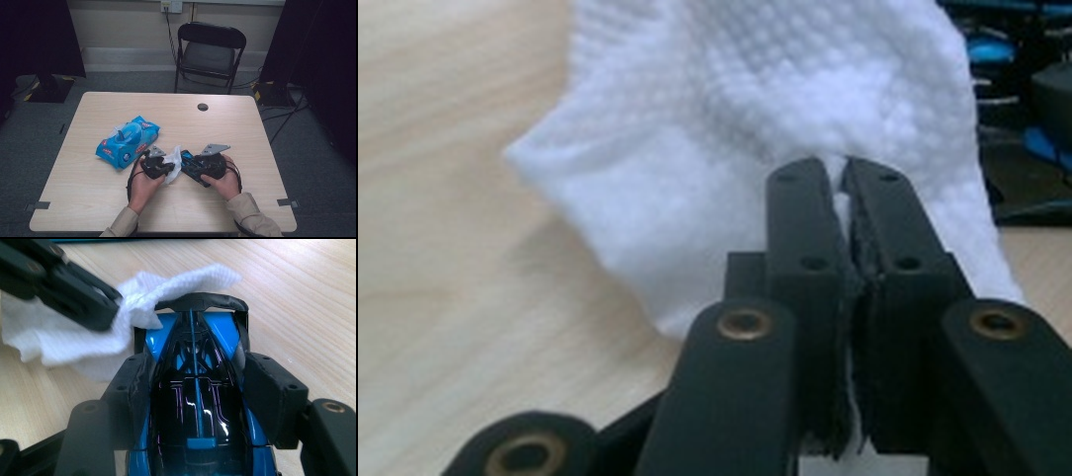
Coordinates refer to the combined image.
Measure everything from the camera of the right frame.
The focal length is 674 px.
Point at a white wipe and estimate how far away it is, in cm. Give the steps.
Location: (762, 82)
Edges: (542, 118), (967, 71)
Span in pixels = √((967 − 542)² + (118 − 71)²) = 428 px
Real span ≈ 6.3 cm
Depth = focal length × real span ÷ span in pixels = 674 × 6.3 ÷ 428 = 9.9 cm
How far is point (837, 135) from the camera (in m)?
0.094
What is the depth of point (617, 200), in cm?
9.5
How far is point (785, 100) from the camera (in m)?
0.097
